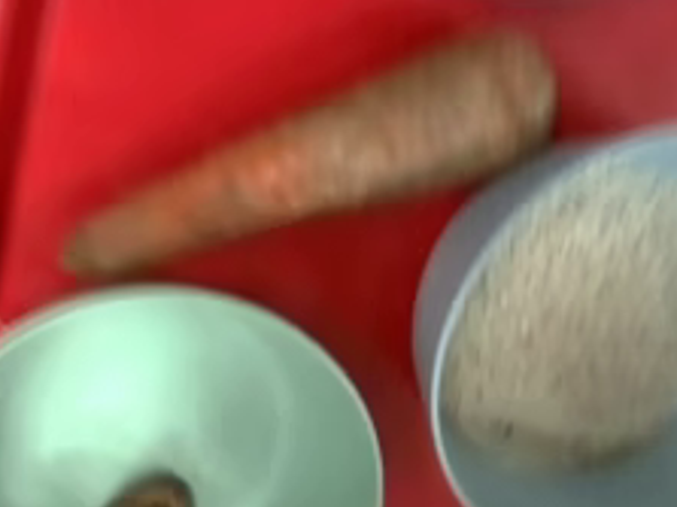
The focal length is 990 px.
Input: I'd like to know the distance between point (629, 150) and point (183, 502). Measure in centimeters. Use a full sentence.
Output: Point (183, 502) lies at a distance from point (629, 150) of about 14.7 centimeters.
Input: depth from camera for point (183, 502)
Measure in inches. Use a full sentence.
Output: The estimated depth of point (183, 502) from the camera is 10.8 inches.
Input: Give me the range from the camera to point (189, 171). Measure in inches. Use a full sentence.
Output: The z-distance from the camera to point (189, 171) is 9.8 inches.
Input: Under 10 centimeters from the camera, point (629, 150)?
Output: No.
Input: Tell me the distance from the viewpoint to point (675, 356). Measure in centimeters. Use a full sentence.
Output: From the lens, point (675, 356) is about 30.7 centimeters away.
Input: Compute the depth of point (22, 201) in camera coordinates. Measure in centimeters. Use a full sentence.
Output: From the viewpoint of this photo, point (22, 201) is 24.9 centimeters away.
